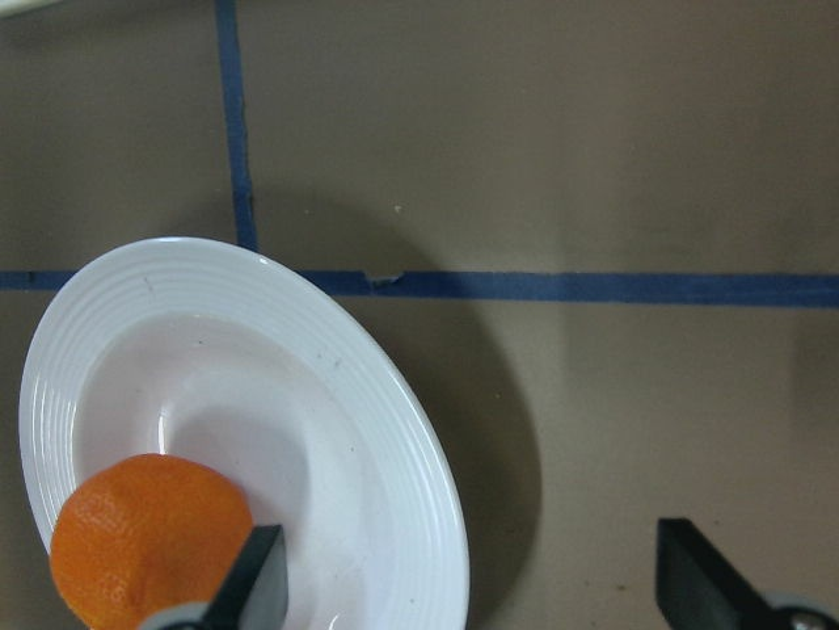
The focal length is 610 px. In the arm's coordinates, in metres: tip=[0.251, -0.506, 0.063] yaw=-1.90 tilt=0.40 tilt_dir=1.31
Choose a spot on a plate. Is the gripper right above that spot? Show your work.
Plate: at (190, 348)
Spot straight below the gripper: (527, 448)
Error right in the image ≈ -0.140 m
Error up in the image ≈ 0.032 m
Image right, in the arm's axes = (cos(yaw), sin(yaw)) = (cos(-1.90), sin(-1.90)) = (-0.323, -0.946)
Image up, in the arm's axes = (-sin(yaw), cos(yaw)) = (0.946, -0.323)
Move = error right × image right + error up × image up = -0.140 × (-0.323, -0.946) + 0.032 × (0.946, -0.323) = (0.075, 0.122) m
Target = tip + move = (0.251, -0.506) + (0.075, 0.122) = (0.326, -0.384) m
Distance to move = √(0.075² + 0.122²) = 0.143 m
Lined up (within 0.02 m)? 0.143 ≥ 0.02, so no
